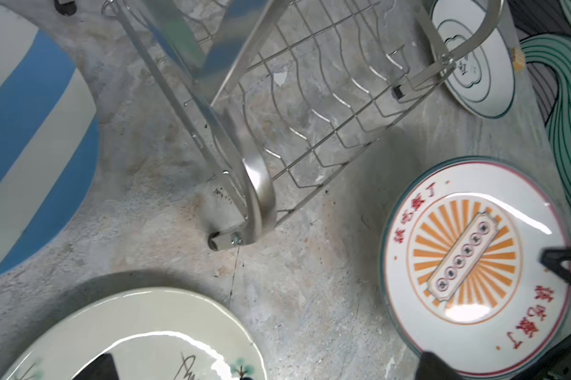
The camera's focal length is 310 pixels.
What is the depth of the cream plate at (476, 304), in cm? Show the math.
Actual size ≈ 20.1 cm
Opposite edges: (389, 222), (565, 310)
Size in pixels = √((565 - 389)² + (310 - 222)²) = 197 px
Depth = focal length × actual size / size in pixels = 310 × 20.1 / 197 = 31.6 cm
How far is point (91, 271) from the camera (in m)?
0.236
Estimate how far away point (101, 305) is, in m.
0.216
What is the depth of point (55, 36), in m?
0.255
